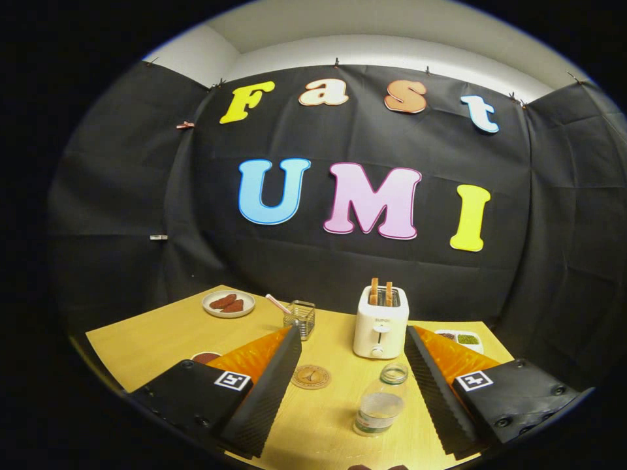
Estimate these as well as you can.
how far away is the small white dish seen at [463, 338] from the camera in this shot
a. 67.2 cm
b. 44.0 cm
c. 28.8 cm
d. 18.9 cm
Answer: b.
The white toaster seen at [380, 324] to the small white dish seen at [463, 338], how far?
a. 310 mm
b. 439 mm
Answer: a.
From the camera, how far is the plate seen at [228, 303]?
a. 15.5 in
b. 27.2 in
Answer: b.
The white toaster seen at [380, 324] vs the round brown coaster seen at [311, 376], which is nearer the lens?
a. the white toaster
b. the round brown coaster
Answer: b.
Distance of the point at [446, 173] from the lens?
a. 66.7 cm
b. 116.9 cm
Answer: a.
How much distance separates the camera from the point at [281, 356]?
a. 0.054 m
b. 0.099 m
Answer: b.
